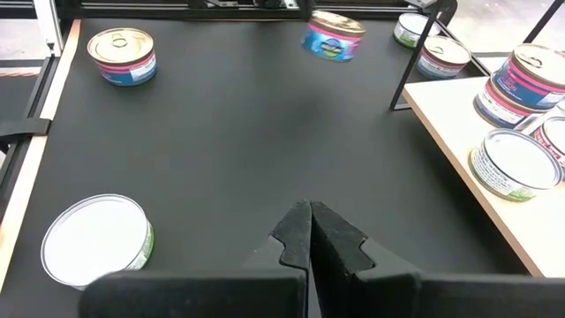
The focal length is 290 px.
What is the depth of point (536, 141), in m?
0.35
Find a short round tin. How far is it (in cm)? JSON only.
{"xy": [334, 32], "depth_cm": 37.7}
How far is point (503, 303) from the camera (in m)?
0.03
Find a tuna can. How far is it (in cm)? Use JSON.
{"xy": [97, 244], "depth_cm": 25.5}
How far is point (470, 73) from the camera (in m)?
0.55
